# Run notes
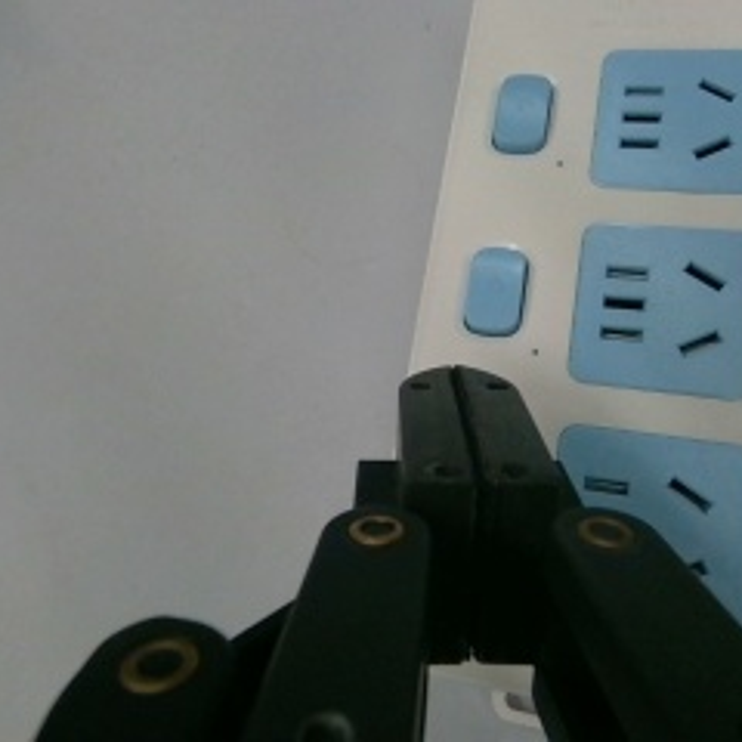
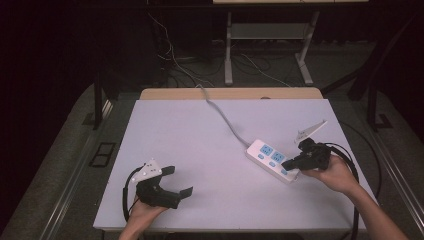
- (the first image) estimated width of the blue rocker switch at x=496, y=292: 1.1 centimetres
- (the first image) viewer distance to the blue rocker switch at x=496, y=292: 13.6 centimetres
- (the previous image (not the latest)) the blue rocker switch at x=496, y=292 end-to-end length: 1.9 centimetres
